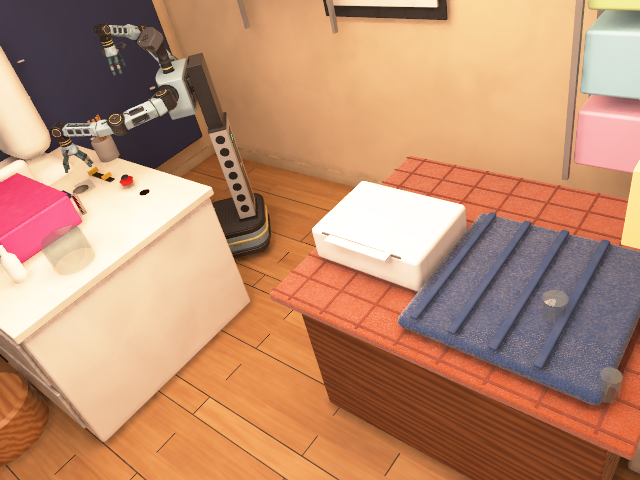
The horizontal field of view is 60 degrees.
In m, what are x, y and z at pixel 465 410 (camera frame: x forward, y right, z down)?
(1.961, 0.516, 0.604)

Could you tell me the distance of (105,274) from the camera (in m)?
2.489

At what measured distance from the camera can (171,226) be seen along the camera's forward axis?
2.709 m

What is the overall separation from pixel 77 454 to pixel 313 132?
2.546 m

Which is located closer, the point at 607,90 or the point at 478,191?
the point at 607,90

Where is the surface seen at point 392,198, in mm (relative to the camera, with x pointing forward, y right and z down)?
(2270, 297, -170)

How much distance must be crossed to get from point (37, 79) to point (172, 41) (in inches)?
46.36

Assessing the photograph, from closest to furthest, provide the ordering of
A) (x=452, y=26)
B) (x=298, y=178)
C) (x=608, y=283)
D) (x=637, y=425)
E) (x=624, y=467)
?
(x=637, y=425), (x=608, y=283), (x=624, y=467), (x=452, y=26), (x=298, y=178)

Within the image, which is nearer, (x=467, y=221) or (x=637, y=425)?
(x=637, y=425)

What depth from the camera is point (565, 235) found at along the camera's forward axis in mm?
2021

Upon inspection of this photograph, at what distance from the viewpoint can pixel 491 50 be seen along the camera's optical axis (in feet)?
9.278

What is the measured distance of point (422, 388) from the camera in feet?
6.741

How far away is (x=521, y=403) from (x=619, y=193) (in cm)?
172.9

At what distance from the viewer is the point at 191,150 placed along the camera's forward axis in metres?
4.793

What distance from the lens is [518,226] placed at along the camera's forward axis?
2.139 metres

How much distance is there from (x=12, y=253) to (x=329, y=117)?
2172mm

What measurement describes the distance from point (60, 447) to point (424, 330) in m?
2.062

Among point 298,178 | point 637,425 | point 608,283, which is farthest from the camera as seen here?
point 298,178

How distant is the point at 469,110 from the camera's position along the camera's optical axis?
3123 mm

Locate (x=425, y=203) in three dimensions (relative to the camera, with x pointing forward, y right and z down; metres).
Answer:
(2.198, 0.419, -0.145)

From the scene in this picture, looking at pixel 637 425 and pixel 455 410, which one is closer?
pixel 637 425

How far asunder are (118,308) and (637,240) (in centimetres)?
221.7

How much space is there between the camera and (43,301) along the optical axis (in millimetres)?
2376
